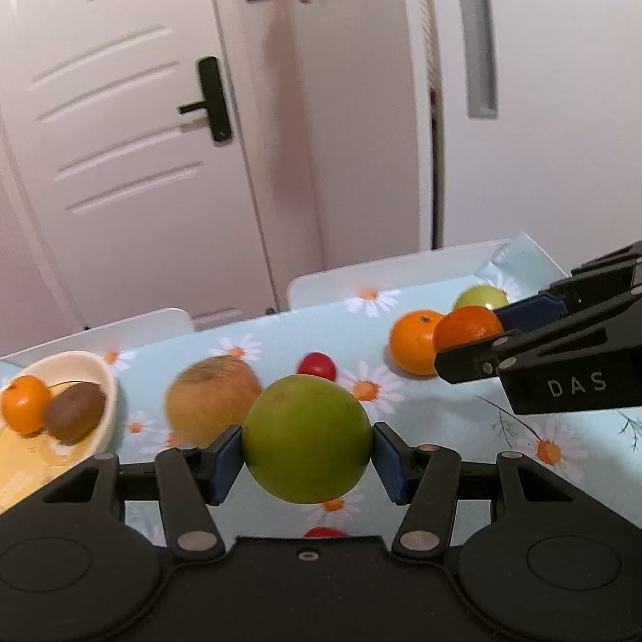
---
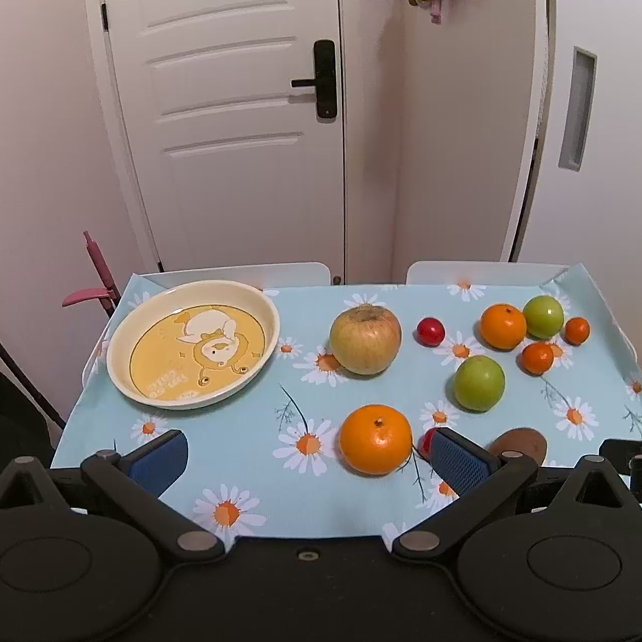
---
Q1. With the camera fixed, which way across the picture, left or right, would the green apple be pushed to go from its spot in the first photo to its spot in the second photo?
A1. right

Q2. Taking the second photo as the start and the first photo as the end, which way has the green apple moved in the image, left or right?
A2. left

